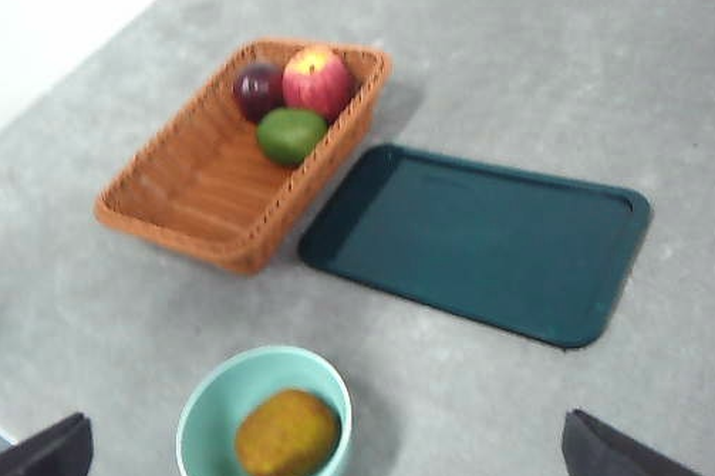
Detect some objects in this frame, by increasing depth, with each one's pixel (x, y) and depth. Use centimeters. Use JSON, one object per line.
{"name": "dark green tray", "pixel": [547, 259], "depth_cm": 51.2}
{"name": "green avocado", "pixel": [286, 137], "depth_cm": 60.7}
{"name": "red apple", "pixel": [316, 78], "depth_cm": 62.3}
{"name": "red apple", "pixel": [257, 87], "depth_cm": 65.3}
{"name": "brown wicker basket", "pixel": [202, 186], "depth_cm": 66.6}

